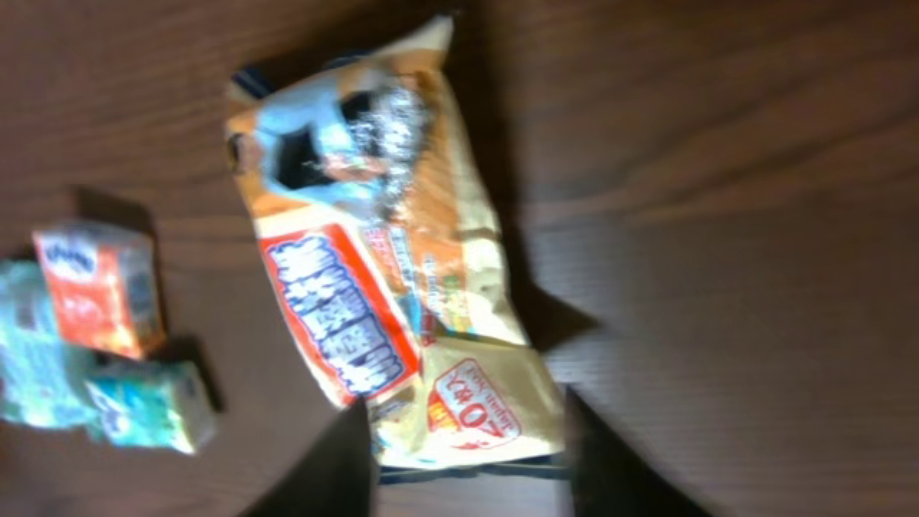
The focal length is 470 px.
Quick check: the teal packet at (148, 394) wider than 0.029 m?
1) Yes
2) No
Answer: 1) Yes
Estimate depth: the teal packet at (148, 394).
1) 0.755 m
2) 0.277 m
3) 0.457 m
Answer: 2) 0.277 m
